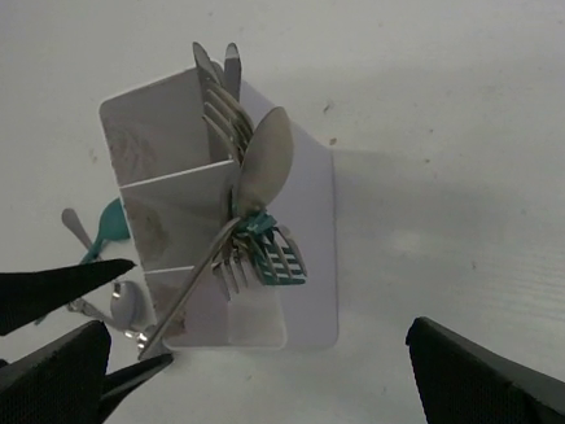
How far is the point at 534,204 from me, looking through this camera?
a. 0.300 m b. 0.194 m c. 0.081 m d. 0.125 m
a. 0.300 m
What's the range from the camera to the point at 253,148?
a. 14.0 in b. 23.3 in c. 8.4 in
c. 8.4 in
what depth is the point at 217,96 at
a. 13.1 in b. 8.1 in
b. 8.1 in
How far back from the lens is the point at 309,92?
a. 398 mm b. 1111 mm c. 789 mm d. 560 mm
a. 398 mm
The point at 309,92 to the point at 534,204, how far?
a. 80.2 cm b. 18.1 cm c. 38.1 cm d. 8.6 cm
b. 18.1 cm
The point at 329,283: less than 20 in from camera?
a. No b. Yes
b. Yes
